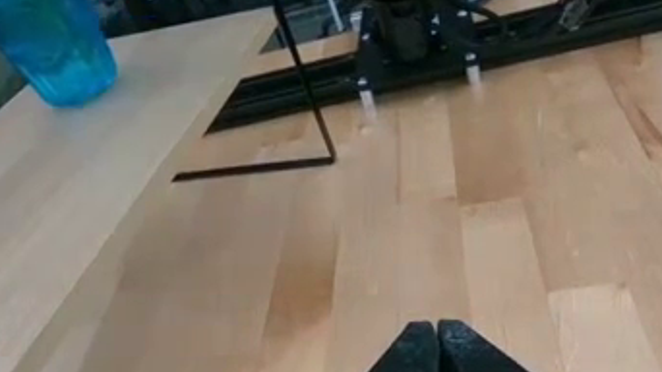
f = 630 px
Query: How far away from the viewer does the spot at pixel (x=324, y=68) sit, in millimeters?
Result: 702 millimeters
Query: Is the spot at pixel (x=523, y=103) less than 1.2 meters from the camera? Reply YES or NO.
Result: YES
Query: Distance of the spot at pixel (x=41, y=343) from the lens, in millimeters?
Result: 255 millimeters
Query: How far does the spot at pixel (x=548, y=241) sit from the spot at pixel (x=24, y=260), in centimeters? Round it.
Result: 31 centimeters
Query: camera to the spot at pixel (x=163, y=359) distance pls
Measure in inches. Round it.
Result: 17 inches
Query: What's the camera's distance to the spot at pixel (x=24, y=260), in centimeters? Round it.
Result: 30 centimeters
